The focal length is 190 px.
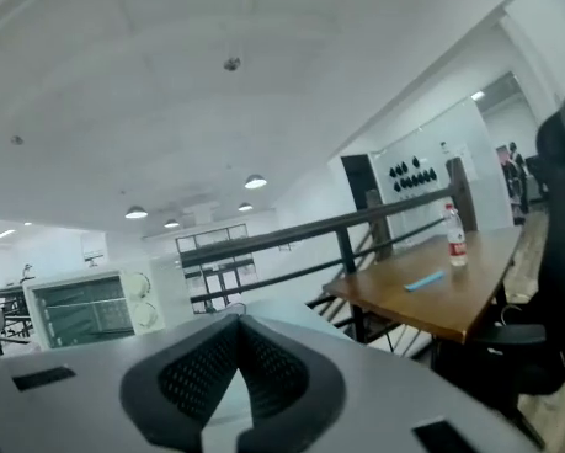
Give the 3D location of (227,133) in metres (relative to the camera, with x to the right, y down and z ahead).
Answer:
(-1.077, -1.925, 3.447)

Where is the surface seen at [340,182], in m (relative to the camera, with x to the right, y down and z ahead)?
(1.199, -0.887, 3.790)

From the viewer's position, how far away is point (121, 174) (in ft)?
10.131

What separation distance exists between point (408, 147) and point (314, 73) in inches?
95.80

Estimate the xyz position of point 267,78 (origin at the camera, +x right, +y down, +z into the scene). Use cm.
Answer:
(-14.0, -239.2, 253.9)

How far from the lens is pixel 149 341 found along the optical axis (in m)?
0.059

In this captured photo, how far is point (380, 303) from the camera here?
1.695 feet

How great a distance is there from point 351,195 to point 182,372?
4.104 meters

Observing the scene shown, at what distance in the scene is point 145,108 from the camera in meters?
2.128

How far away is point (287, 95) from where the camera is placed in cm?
301.6

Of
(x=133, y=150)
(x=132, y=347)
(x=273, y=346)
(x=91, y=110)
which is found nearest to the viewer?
(x=132, y=347)

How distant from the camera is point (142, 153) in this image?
114.74 inches

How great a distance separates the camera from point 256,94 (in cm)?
277.8

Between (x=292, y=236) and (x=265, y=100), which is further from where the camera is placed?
(x=265, y=100)

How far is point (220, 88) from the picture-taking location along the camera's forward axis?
2414mm

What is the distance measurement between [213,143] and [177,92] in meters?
1.430

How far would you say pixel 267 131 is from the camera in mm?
3775

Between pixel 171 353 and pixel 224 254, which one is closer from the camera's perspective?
pixel 171 353

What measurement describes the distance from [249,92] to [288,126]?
1.276 meters

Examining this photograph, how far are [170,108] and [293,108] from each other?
2.301 metres

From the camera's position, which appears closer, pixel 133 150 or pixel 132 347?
pixel 132 347

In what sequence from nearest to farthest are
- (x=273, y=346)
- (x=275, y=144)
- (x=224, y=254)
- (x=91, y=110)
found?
1. (x=273, y=346)
2. (x=224, y=254)
3. (x=91, y=110)
4. (x=275, y=144)

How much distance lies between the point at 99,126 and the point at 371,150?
5.383 metres
